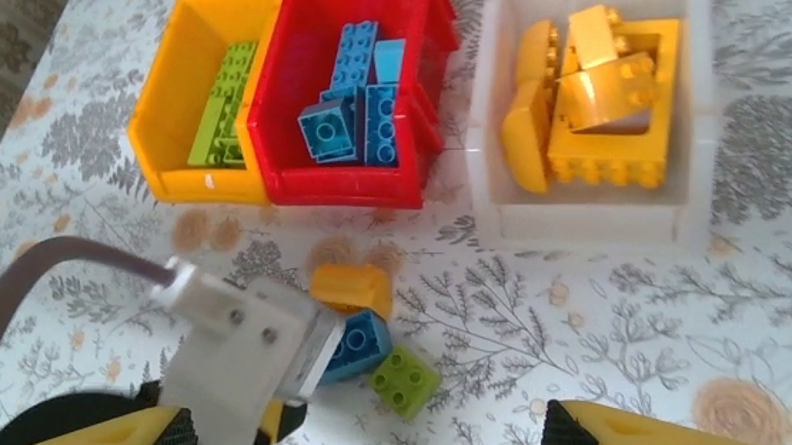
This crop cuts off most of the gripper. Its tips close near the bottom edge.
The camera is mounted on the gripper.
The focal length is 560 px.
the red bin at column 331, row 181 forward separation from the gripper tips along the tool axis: 29 cm.
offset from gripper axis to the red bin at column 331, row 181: Left by 2 cm / down by 7 cm.
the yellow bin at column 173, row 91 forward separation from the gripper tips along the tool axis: 41 cm.
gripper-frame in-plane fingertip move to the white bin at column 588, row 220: Right by 12 cm / down by 6 cm.
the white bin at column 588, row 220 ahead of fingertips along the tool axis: 20 cm.
